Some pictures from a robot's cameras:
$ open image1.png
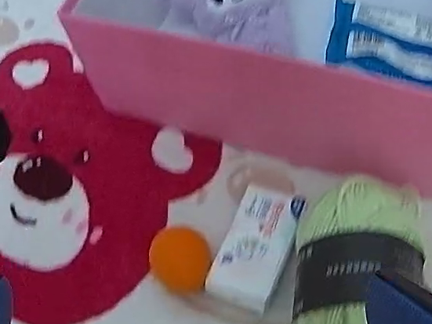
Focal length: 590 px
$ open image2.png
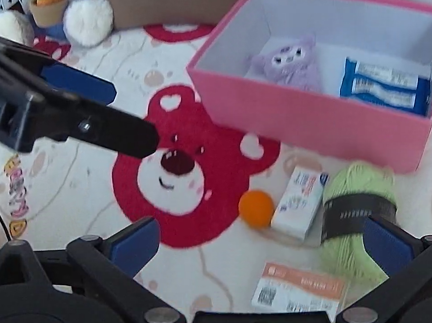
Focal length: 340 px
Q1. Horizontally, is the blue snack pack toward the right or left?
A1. right

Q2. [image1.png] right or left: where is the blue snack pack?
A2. right

